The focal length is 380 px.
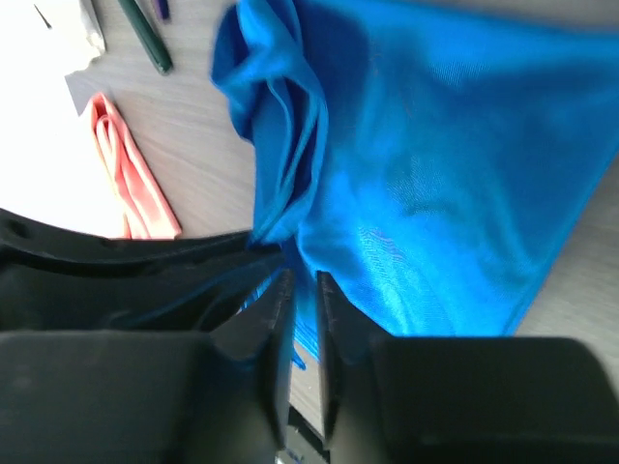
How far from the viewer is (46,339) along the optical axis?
0.115 ft

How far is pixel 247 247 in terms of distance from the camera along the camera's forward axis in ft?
0.601

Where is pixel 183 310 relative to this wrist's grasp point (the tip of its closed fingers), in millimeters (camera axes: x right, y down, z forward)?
(-49, 14, 4)

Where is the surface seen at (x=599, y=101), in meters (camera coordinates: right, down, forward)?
(0.081, -0.037, 0.105)

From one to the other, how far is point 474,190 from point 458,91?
36 mm

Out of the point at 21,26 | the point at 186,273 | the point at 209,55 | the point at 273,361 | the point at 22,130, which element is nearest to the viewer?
the point at 273,361

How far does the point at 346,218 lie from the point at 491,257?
73 millimetres

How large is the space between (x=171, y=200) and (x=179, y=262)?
27.8 centimetres

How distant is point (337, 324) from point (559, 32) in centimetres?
10.2

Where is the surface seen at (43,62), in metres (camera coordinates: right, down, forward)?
(-0.428, -0.270, 0.599)

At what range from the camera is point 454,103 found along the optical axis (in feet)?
0.444

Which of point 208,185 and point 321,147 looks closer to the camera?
point 321,147

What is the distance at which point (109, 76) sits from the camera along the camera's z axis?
413 millimetres

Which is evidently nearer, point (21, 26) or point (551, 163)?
point (551, 163)

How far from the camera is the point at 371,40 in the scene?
0.497 ft

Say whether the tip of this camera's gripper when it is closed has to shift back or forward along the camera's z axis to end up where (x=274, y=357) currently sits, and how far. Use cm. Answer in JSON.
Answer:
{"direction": "back", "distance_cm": 7.5}

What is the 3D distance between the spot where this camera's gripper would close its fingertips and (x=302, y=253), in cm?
6.4

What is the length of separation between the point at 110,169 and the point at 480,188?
0.422 meters

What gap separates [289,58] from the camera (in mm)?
150

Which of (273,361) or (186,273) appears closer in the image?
(273,361)

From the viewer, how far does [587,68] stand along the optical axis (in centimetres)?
10.4

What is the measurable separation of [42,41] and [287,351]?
0.572m

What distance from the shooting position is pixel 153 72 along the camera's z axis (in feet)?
1.058

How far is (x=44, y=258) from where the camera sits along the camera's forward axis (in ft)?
0.388

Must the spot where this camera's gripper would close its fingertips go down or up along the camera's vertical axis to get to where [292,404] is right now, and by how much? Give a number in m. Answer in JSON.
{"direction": "down", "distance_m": 0.156}

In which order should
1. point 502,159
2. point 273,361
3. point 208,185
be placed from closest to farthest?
point 273,361 < point 502,159 < point 208,185

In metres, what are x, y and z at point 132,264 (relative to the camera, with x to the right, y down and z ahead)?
(-0.068, 0.013, 0.144)
